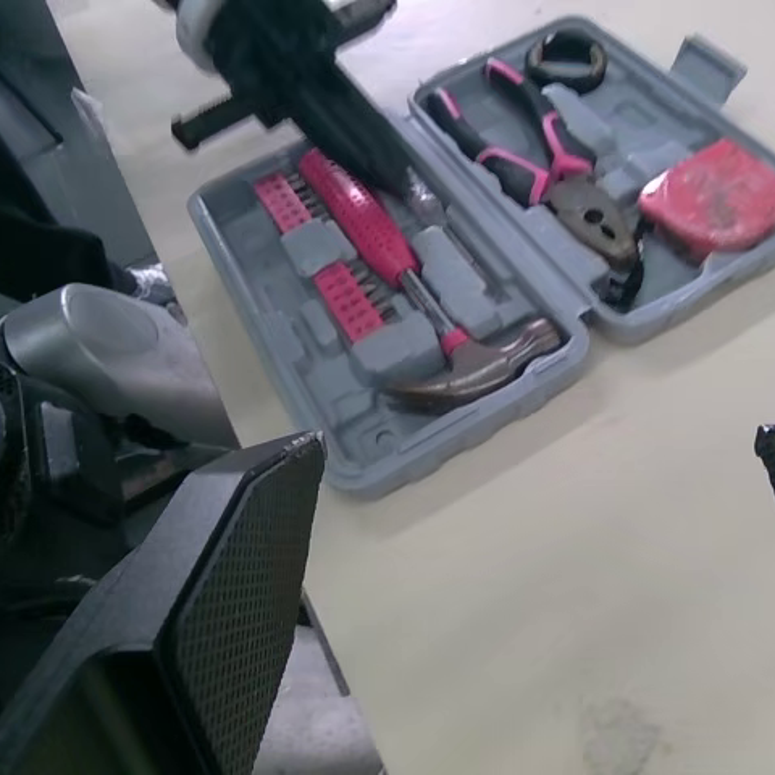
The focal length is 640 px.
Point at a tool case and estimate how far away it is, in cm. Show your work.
Pixel: (502, 265)
Opposite edges: (262, 357), (730, 123)
Size in pixels = sqrt((730 - 262)^2 + (357 - 123)^2) = 523 px
Physical size: about 24.8 cm
Depth = focal length * physical size / size in pixels = 640 * 24.8 / 523 = 30.3 cm
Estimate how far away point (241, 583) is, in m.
0.069
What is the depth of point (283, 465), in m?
0.083
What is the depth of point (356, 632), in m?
0.227
